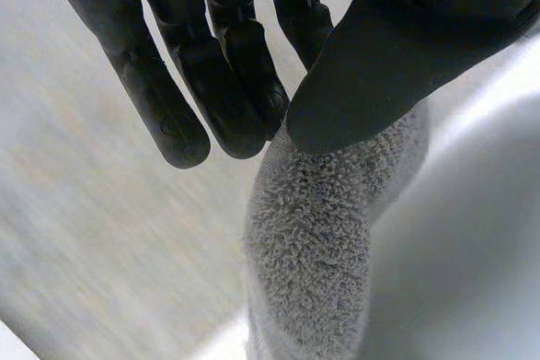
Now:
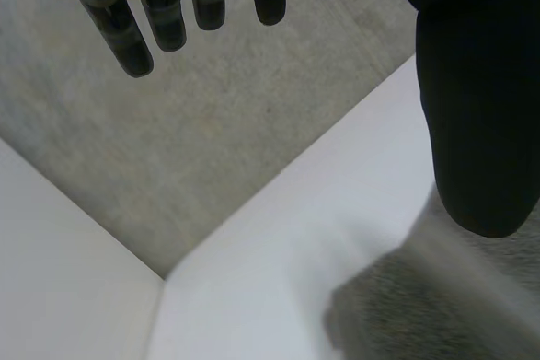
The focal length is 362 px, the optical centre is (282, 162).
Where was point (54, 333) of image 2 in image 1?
out of view
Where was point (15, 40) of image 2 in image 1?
out of view
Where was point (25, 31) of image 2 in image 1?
[3, 160]
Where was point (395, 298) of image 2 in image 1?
out of view
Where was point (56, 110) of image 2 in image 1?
[22, 239]
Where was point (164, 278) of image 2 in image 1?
out of view
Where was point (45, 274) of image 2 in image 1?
out of view
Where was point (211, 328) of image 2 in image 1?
out of view
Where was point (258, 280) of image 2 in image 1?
out of view
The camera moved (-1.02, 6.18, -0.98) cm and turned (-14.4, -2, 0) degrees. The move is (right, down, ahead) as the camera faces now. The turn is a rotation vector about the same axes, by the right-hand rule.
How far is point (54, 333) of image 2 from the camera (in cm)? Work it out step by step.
Match in image 1: out of view, so can't triangulate
Depth ~ 39.9 cm
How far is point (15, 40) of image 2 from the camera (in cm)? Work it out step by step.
Match in image 1: out of view, so can't triangulate
Depth ~ 55.4 cm
